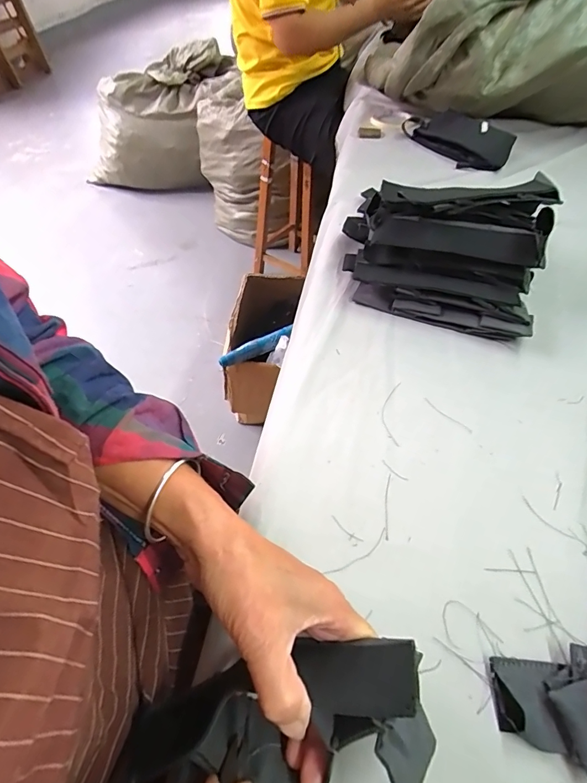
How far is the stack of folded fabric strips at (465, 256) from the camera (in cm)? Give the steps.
Edges: (342, 227), (554, 227)
True size ≈ 25.4 cm
Apparent size = 554 − 342 = 212 px
Focal length ≈ 420 px
Depth = focal length × true size / apparent size = 420 × 25.4 / 212 = 50.3 cm
